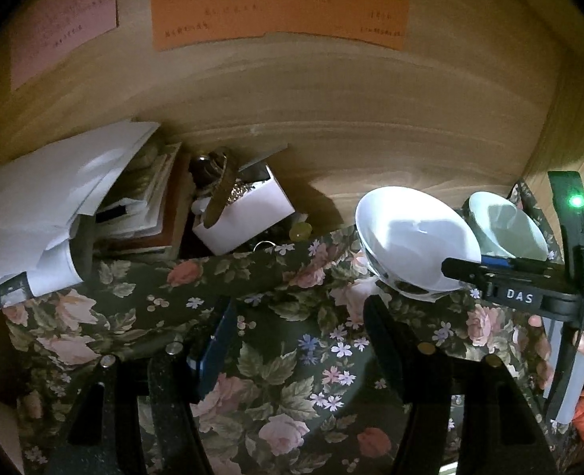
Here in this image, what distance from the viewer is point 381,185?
270 mm

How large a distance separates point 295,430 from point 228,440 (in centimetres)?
5.2

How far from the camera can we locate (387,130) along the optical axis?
21.8 cm

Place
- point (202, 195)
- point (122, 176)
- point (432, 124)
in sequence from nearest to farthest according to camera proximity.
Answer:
1. point (122, 176)
2. point (202, 195)
3. point (432, 124)

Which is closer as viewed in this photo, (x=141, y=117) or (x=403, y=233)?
(x=141, y=117)

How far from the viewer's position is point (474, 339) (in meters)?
0.18

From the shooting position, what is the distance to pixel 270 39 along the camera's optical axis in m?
0.14

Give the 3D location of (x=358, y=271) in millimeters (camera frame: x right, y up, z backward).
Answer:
(70, -36, -249)

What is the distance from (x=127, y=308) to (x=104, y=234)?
0.05m

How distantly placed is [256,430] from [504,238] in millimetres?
411

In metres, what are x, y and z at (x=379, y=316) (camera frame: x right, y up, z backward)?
(0.036, -0.033, -0.093)

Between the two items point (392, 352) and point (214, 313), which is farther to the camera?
point (214, 313)

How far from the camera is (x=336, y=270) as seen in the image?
25.1cm

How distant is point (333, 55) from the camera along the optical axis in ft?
0.51

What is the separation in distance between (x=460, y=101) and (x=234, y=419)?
1.226 feet

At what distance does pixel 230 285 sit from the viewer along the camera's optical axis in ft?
0.52

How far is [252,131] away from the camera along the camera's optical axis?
200mm

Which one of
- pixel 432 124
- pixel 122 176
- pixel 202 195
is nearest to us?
pixel 122 176

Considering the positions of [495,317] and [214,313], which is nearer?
[214,313]

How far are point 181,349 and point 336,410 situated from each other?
143 millimetres

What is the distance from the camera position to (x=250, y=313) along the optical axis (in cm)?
20.7

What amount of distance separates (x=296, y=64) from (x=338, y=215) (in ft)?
0.59

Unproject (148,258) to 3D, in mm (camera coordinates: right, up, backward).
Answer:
(-83, -12, -122)
